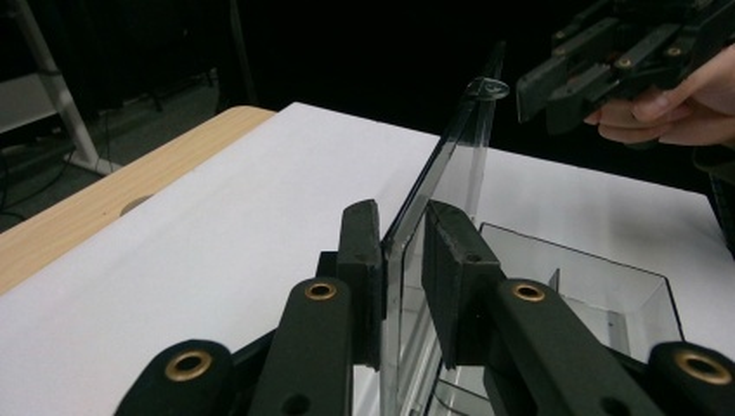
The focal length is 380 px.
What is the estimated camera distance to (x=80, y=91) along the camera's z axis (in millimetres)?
1648

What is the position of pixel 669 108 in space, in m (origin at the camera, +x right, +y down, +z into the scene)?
(0.182, -0.059, 0.222)

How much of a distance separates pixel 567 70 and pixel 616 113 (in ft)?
0.202

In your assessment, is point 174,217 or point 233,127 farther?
point 233,127

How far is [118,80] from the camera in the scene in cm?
177.5

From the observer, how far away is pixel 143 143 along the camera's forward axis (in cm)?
166.5

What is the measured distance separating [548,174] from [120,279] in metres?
0.416

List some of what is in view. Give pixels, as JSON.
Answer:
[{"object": "lid", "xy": [434, 186]}]

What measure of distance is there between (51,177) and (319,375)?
1889 mm

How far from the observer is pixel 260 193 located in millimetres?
361

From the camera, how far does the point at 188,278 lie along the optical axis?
0.277m

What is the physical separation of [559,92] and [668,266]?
21.2 centimetres

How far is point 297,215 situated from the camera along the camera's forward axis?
1.108 ft

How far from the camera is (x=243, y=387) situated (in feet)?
0.199

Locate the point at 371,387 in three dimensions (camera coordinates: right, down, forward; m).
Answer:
(0.004, 0.105, 0.217)

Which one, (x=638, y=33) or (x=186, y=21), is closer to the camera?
(x=638, y=33)

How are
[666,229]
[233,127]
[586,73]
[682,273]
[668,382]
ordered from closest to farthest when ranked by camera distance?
[668,382] → [586,73] → [682,273] → [666,229] → [233,127]

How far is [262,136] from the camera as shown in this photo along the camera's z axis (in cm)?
44.8
